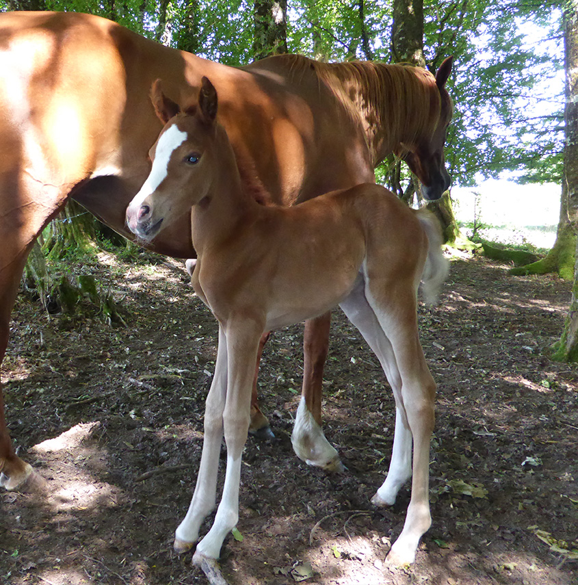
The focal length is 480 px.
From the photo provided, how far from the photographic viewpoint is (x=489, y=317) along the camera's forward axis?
620 centimetres

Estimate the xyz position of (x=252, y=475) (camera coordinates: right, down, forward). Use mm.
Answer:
(-209, 1034, 2738)

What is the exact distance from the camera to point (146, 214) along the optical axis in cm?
180

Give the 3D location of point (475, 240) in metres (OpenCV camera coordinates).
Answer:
(5.06, -1.41, 13.12)

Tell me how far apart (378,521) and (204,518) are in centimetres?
86

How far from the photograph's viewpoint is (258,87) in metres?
2.90

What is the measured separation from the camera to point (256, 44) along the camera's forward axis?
5.80m

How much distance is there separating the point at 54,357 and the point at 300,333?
248cm

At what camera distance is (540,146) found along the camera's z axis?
11.7m

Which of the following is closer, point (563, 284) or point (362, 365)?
point (362, 365)

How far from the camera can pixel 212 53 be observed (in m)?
11.7

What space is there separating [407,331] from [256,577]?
1250 millimetres

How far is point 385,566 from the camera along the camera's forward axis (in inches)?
83.0

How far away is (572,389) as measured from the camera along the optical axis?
392 cm

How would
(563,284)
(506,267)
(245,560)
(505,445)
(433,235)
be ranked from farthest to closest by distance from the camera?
(506,267)
(563,284)
(505,445)
(433,235)
(245,560)

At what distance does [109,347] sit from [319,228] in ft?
10.6

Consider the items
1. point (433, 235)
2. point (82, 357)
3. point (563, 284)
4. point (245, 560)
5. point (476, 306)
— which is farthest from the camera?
point (563, 284)

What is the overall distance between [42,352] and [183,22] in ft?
31.8

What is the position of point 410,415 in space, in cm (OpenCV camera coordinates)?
(58, 58, 229)

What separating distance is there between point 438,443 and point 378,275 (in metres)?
1.47

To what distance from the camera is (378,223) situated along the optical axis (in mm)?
2322

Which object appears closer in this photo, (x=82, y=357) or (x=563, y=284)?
(x=82, y=357)

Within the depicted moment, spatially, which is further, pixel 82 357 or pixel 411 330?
pixel 82 357
